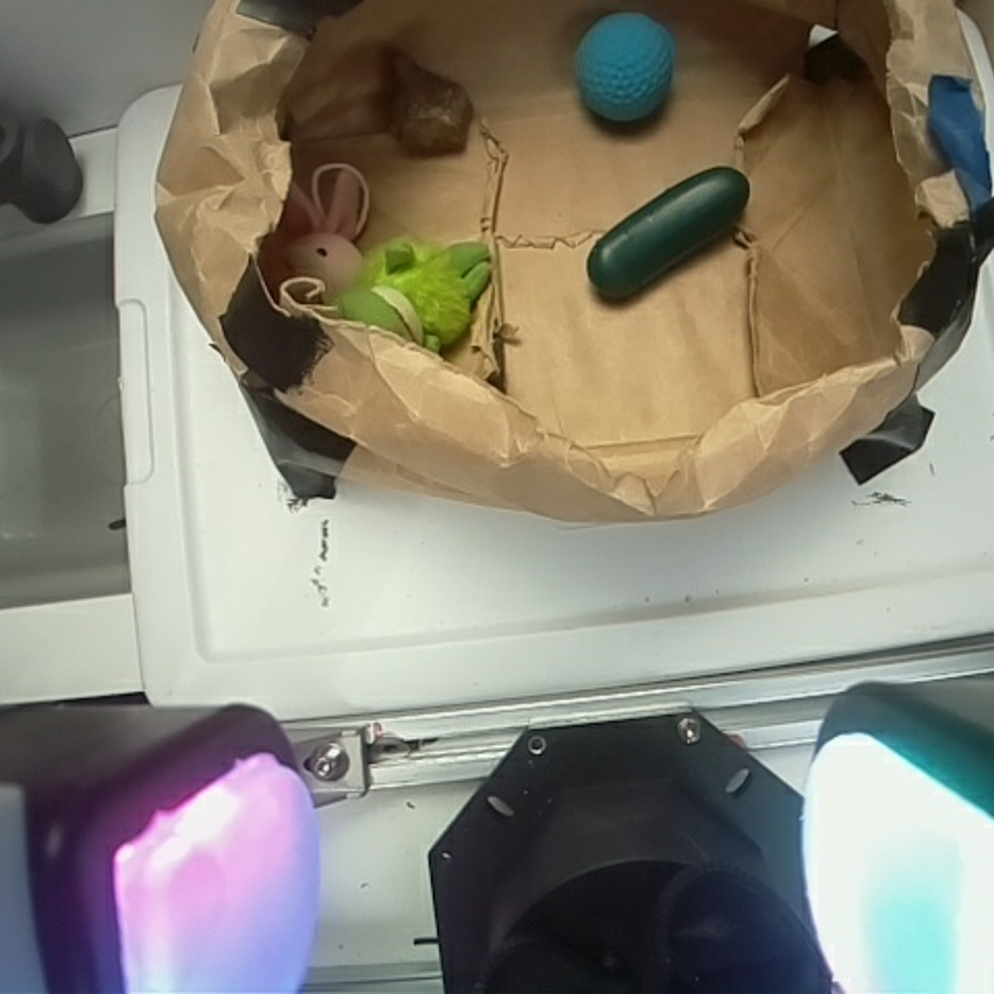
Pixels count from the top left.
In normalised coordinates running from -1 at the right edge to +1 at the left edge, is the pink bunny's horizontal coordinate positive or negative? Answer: Positive
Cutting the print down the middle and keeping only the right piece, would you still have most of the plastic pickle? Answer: Yes
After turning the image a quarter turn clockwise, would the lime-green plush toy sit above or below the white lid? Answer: Above
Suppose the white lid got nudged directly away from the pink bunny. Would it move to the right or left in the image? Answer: Right
